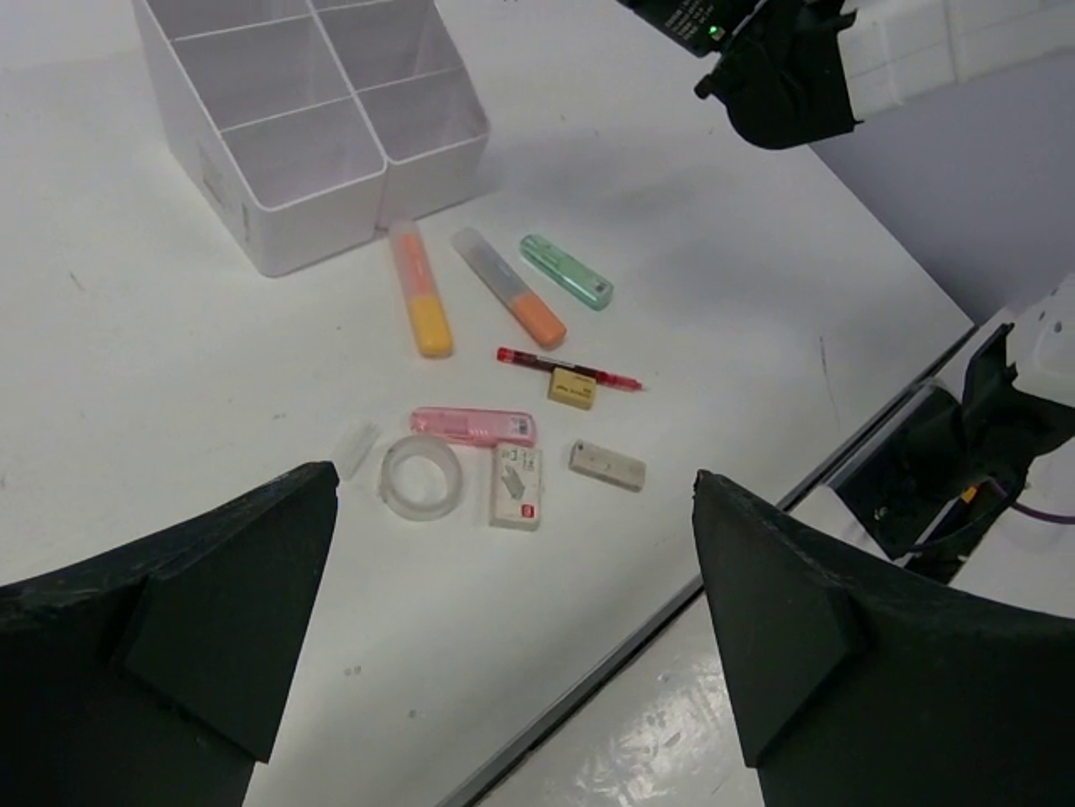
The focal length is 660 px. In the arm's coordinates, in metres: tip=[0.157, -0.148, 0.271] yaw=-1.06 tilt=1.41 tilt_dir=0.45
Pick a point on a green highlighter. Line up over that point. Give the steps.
Green highlighter: at (540, 251)
Where the gripper would land: (373, 661)
Error right in the picture ≈ 0.091 m
Error up in the picture ≈ 0.316 m
Picture right, in the arm's axes = (cos(yaw), sin(yaw)) = (cos(-1.06), sin(-1.06)) = (0.489, -0.872)
Picture up, in the arm's axes = (-sin(yaw), cos(yaw)) = (0.872, 0.489)
Move = error right × picture right + error up × picture up = 0.091 × (0.489, -0.872) + 0.316 × (0.872, 0.489) = (0.320, 0.075) m
New position = tip + move = (0.157, -0.148) + (0.320, 0.075) = (0.477, -0.073) m
Length of the move = √(0.320² + 0.075²) = 0.329 m
Lined up before the move (within 0.02 m)? 0.329 ≥ 0.02, so no
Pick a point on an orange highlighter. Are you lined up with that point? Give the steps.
Orange highlighter: at (430, 328)
Where the gripper would land: (373, 661)
Error right in the picture ≈ 0.010 m
Error up in the picture ≈ 0.216 m
Picture right, in the arm's axes = (cos(yaw), sin(yaw)) = (cos(-1.06), sin(-1.06)) = (0.489, -0.872)
Picture up, in the arm's axes = (-sin(yaw), cos(yaw)) = (0.872, 0.489)
Move = error right × picture right + error up × picture up = 0.010 × (0.489, -0.872) + 0.216 × (0.872, 0.489) = (0.193, 0.097) m
New position = tip + move = (0.157, -0.148) + (0.193, 0.097) = (0.350, -0.051) m
Length of the move = √(0.193² + 0.097²) = 0.216 m
Lined up (within 0.02 m)? 0.216 ≥ 0.02, so no
